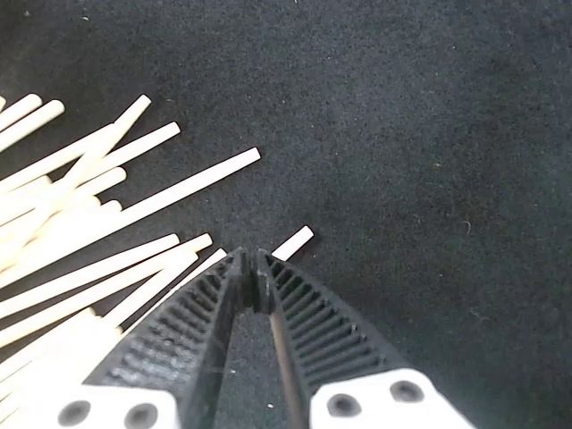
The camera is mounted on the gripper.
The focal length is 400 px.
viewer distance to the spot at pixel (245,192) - 15.7 cm
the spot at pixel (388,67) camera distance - 15.8 cm
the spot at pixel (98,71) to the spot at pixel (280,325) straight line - 13.4 cm
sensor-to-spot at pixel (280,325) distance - 10.0 cm
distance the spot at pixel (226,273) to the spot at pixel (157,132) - 7.5 cm
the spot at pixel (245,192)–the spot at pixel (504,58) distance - 11.1 cm
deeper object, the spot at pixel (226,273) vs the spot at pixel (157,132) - The spot at pixel (157,132)
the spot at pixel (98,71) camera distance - 16.9 cm
